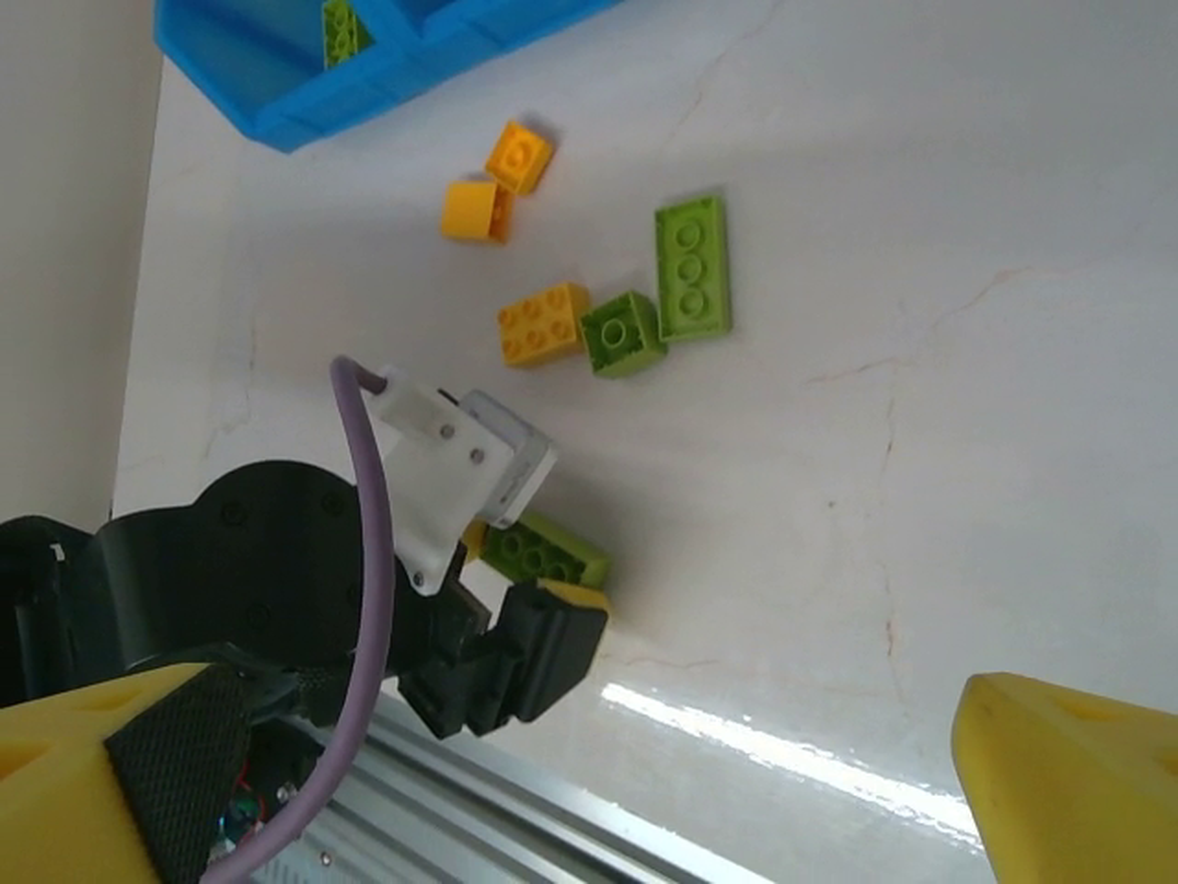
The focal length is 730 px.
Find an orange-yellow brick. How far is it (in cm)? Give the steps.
Pixel: (538, 326)
Edge pixels: (535, 294), (556, 357)
Apparent span = √((556 - 535)² + (357 - 294)²) = 66 px
True span ≈ 3.5 cm
Depth = focal length · true span / apparent span = 730 · 3.5 / 66 = 38.7 cm
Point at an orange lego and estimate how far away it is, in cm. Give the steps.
Pixel: (521, 155)
Edge pixels: (504, 186), (533, 132)
Apparent span = √((533 - 504)² + (186 - 132)²) = 61 px
True span ≈ 3.2 cm
Depth = focal length · true span / apparent span = 730 · 3.2 / 61 = 38.3 cm
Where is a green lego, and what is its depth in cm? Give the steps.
Pixel: (689, 229)
Edge pixels: (690, 202), (695, 338)
Apparent span = √((695 - 690)² + (338 - 202)²) = 136 px
True span ≈ 6.4 cm
Depth = focal length · true span / apparent span = 730 · 6.4 / 136 = 34.4 cm
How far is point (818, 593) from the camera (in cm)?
30.5
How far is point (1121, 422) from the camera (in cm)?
25.0
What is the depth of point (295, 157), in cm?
52.8
